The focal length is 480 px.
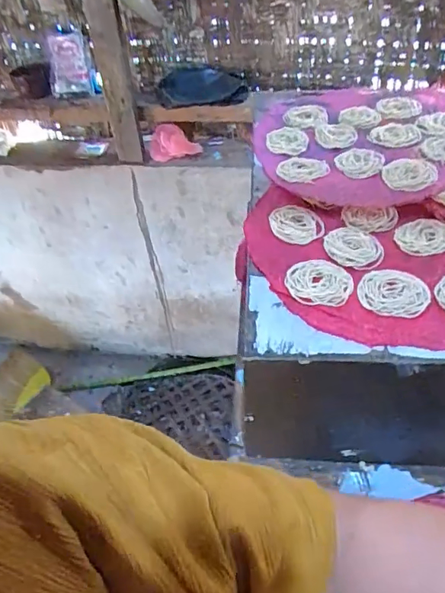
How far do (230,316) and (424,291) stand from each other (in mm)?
1029

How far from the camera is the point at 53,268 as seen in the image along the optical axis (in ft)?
4.652

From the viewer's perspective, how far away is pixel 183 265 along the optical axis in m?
1.369

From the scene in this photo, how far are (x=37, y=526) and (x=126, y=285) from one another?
4.150 ft

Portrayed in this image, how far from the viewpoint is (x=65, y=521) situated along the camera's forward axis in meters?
0.204

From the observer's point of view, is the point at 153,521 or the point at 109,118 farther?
the point at 109,118

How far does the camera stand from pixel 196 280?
1407mm

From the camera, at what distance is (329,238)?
1.950 feet

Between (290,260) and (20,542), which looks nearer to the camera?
(20,542)

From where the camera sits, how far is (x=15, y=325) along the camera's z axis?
1.634 m

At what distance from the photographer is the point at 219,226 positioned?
4.174 ft

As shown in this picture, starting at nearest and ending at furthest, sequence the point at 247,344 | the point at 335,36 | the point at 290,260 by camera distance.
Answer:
the point at 247,344 → the point at 290,260 → the point at 335,36

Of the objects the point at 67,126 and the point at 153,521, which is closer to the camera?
the point at 153,521

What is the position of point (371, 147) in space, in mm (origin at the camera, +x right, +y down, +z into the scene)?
(227, -227, 725)

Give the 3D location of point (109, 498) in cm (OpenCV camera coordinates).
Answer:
(-5.4, 9.5, 22.6)

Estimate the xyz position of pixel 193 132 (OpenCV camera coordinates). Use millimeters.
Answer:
(-73, -409, 1187)

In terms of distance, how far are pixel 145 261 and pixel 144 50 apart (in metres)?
0.540

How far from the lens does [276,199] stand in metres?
0.656

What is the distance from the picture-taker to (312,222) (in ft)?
2.035

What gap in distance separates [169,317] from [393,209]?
1026mm

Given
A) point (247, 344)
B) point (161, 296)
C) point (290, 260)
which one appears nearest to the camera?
point (247, 344)

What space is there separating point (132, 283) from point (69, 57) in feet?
2.042

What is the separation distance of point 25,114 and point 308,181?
2.545 ft
